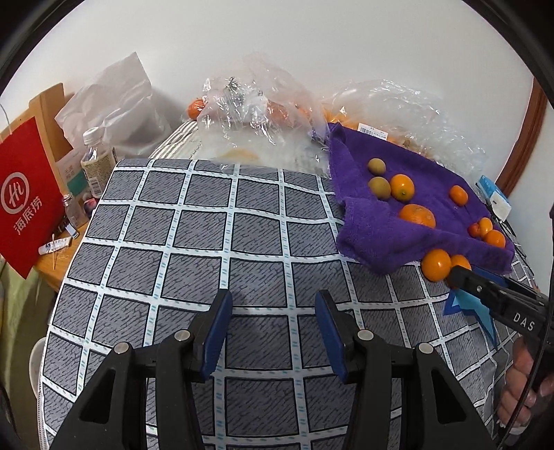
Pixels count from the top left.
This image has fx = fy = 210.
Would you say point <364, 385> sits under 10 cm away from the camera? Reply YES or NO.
YES.
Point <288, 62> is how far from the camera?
~31.5 cm.
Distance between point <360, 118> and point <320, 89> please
~11.2 cm.
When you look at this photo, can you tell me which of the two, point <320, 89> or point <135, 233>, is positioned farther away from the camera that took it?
Point <320, 89>.
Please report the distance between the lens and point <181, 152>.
~22.5 cm.
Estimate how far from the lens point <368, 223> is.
~12.4 cm.
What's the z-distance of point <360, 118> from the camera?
~32.8 cm.
